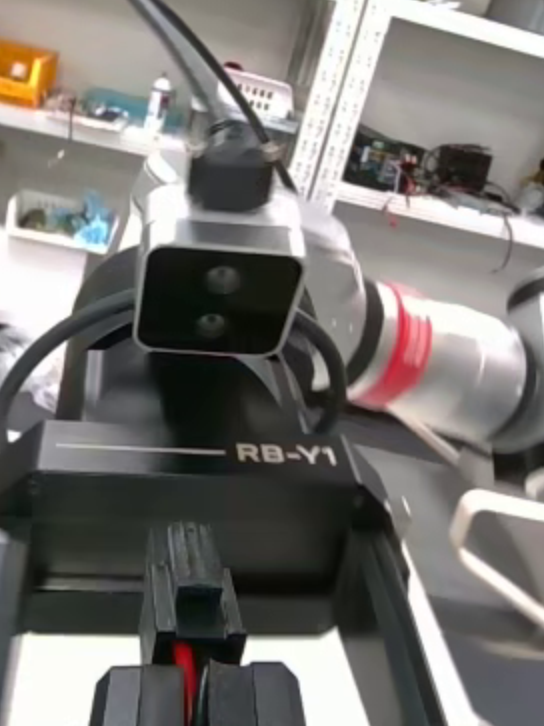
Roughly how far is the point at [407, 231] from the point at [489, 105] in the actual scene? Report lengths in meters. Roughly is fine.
Roughly 0.52 meters.

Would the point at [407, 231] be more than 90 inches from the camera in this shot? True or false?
True.

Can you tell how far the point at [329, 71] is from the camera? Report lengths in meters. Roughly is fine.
Its depth is about 2.28 meters.

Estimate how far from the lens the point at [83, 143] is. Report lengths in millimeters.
Approximately 2493 millimeters.

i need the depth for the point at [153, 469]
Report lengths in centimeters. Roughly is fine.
Roughly 22 centimeters.

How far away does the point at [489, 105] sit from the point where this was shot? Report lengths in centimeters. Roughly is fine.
Somewhere near 276 centimeters.

